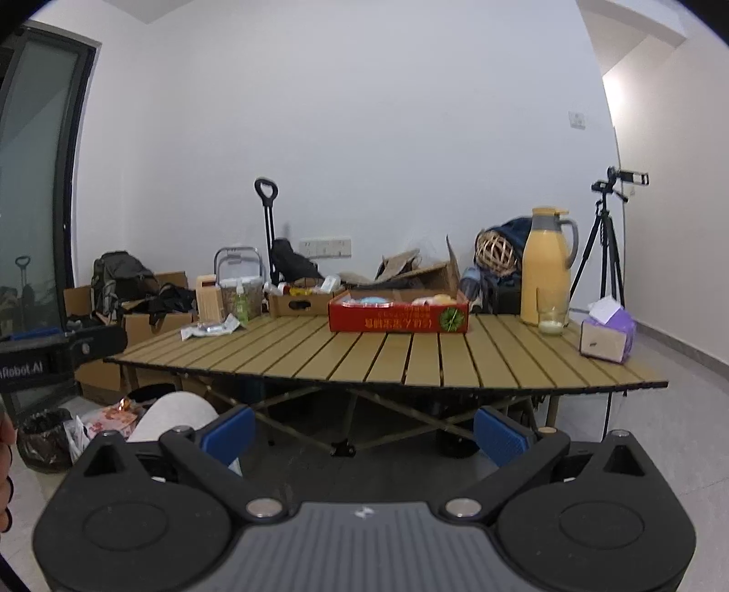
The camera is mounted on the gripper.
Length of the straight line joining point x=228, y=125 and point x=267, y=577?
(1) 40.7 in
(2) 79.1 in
(2)
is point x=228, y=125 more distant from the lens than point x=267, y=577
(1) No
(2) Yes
(2)
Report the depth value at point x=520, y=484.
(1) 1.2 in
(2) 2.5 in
(2)
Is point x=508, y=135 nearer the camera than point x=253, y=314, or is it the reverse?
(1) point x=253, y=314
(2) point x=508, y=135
(1)
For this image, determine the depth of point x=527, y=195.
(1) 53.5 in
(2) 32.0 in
(1)
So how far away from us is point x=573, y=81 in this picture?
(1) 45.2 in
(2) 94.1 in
(1)
